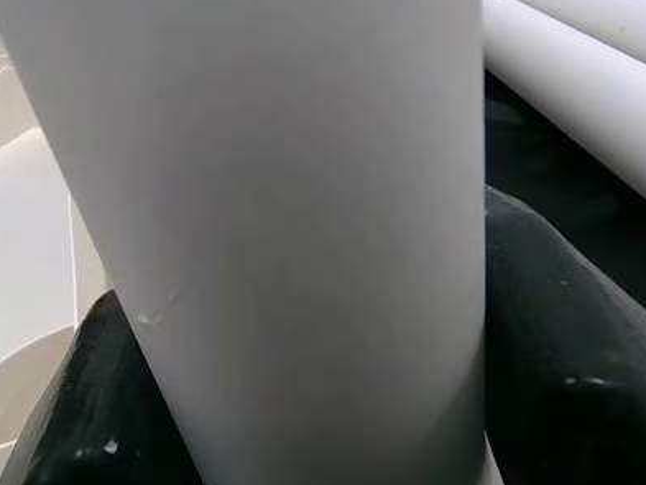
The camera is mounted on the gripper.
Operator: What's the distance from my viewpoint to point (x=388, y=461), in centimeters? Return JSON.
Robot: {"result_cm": 6.4}
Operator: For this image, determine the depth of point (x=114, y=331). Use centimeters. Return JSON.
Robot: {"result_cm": 6.7}
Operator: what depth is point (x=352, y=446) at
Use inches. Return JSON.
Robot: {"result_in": 2.5}
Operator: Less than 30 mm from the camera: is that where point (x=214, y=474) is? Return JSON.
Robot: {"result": false}
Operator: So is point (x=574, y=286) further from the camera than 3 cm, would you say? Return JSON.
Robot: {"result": true}
